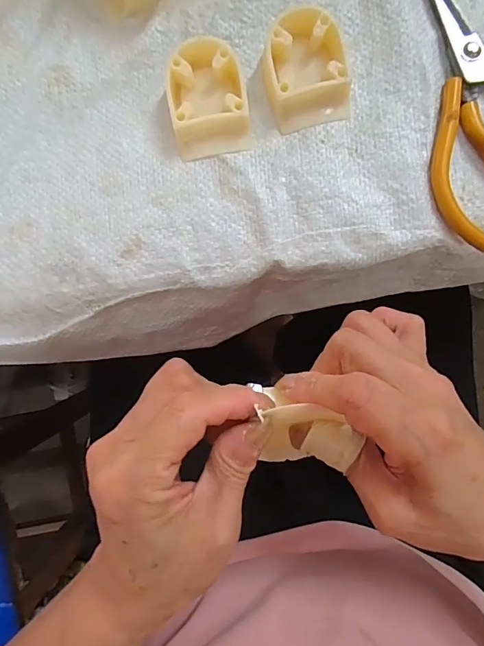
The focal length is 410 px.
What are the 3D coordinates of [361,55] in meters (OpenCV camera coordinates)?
(0.074, -0.165, 0.250)

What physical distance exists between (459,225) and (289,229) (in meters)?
0.097

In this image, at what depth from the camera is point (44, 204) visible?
253mm

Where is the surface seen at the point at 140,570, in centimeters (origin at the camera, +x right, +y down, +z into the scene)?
(-3.9, 9.5, 15.6)

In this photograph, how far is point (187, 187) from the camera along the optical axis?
0.820 feet

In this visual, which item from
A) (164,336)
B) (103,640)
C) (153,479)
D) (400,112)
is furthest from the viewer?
(164,336)

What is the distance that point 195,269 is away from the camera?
0.248 metres

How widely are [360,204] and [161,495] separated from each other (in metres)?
0.192

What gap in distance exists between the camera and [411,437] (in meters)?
0.152

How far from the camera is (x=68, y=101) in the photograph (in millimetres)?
254

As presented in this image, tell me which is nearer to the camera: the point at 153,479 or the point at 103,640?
the point at 153,479

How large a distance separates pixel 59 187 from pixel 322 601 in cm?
28.4

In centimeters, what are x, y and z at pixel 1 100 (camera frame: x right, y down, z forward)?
(-14.7, -13.6, 24.8)

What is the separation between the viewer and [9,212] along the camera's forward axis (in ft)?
0.830

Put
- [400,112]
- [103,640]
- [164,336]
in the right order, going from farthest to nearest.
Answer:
[164,336]
[400,112]
[103,640]

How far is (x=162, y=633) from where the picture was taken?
0.221 m

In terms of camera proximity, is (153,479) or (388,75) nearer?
(153,479)

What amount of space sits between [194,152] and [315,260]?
99 millimetres

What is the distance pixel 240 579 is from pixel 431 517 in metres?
0.136

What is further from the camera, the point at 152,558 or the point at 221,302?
the point at 221,302

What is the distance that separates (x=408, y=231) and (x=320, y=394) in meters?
0.131

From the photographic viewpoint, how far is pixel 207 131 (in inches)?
9.43

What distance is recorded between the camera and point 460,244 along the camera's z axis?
0.242 metres
